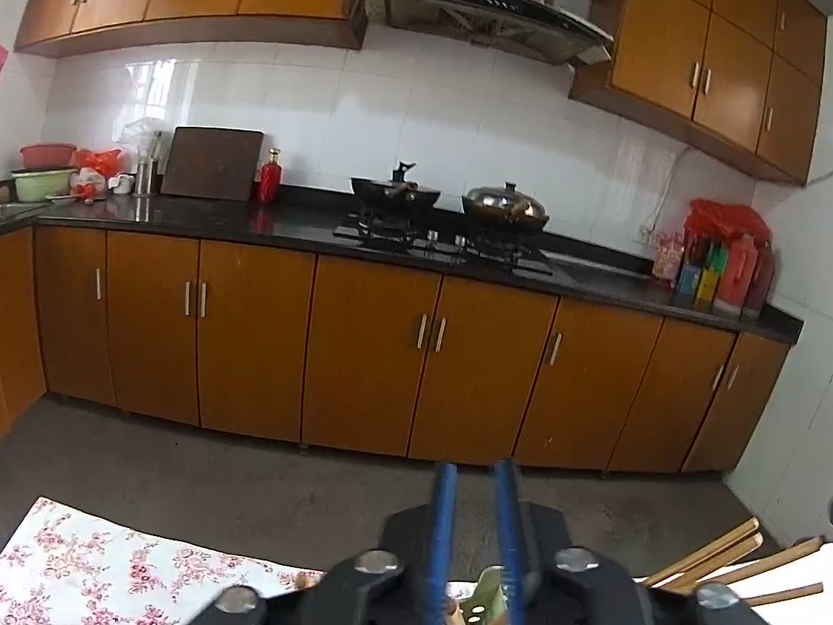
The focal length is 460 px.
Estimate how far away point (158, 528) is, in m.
1.02
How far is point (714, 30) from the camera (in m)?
1.29
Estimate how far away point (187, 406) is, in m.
1.37
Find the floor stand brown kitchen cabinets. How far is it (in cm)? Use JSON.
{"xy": [366, 358], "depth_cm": 141.1}
